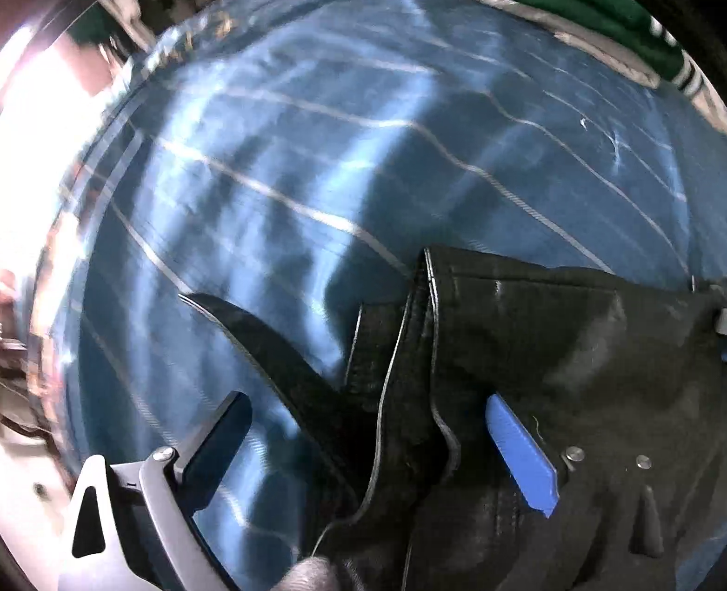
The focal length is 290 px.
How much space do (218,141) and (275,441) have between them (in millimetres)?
167

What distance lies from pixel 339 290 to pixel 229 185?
0.285ft

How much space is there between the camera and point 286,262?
0.399 feet

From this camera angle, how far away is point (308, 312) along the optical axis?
4.60 inches

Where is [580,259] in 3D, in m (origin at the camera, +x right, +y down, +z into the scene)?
(0.112, -0.020, 0.117)

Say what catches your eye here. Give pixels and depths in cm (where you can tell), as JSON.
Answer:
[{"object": "blue cover", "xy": [317, 156], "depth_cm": 13.4}, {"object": "green garment", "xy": [610, 16]}, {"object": "loose black strap", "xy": [270, 352]}, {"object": "black leather jacket", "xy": [573, 346], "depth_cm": 10.9}]

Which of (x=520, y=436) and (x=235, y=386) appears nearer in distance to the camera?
(x=520, y=436)

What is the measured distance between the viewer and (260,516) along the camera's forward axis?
0.10 metres

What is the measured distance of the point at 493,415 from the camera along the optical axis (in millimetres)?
95

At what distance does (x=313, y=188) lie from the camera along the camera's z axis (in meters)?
0.13

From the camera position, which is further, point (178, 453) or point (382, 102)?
point (382, 102)

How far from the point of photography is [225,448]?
0.08m

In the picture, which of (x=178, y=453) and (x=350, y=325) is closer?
(x=178, y=453)

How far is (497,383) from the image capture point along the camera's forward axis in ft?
0.35

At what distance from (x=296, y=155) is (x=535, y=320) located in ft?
0.46

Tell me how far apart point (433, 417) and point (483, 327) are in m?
0.04

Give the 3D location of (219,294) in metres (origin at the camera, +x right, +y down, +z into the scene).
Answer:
(-0.068, -0.001, 0.124)

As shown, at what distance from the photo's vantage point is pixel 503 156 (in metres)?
0.13
